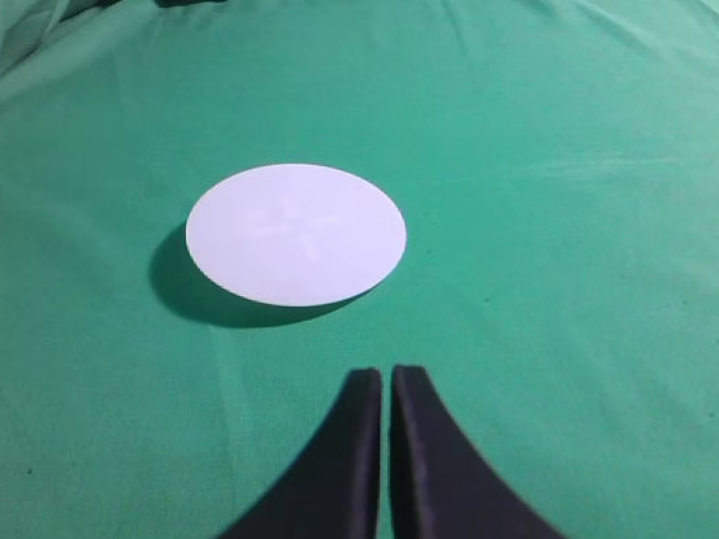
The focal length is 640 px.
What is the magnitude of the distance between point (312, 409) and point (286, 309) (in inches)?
2.37

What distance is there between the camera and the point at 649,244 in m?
0.330

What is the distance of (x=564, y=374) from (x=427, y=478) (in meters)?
0.208

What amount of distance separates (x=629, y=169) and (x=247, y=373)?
0.256 meters

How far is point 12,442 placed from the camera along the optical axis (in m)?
0.262

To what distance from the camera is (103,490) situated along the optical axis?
0.246 metres

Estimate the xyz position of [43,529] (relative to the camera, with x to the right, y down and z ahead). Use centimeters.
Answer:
(-11.2, 9.2, 23.5)

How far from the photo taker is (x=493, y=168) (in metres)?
0.392

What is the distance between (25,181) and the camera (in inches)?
15.82

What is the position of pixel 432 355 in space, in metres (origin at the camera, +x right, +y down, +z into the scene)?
(0.032, 0.038, 0.285)

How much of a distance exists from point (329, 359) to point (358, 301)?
0.037 metres

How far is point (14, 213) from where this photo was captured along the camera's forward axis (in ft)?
1.235

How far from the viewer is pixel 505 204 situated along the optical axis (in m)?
0.363

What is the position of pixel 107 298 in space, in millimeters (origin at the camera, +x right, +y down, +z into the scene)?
(-124, 14, 322)

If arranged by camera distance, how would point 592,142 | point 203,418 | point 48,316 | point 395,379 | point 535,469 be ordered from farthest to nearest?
point 592,142 → point 48,316 → point 203,418 → point 535,469 → point 395,379

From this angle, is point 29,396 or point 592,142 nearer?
point 29,396

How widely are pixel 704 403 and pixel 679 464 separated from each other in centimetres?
3.3

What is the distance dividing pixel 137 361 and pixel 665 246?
265 millimetres

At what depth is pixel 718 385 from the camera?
26.5 cm

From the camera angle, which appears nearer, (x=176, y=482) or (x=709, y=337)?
(x=176, y=482)

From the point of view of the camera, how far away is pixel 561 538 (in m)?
0.069

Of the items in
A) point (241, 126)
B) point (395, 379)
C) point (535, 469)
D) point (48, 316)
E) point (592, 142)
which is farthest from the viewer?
point (241, 126)

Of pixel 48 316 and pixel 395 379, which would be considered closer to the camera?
pixel 395 379
